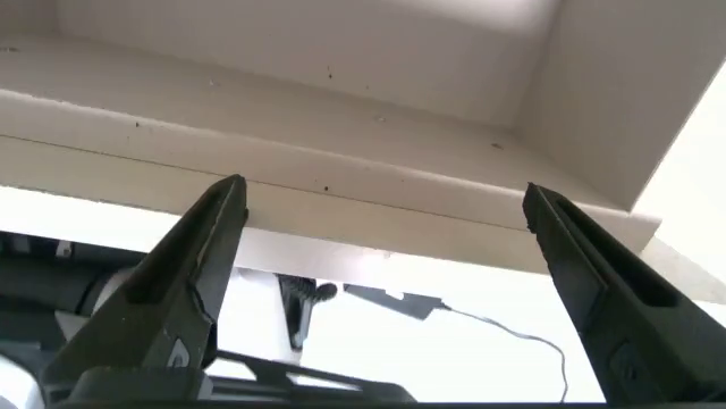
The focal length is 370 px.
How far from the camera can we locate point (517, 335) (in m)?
0.858

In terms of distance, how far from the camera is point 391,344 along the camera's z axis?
0.858 metres

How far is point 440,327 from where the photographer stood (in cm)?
83.2
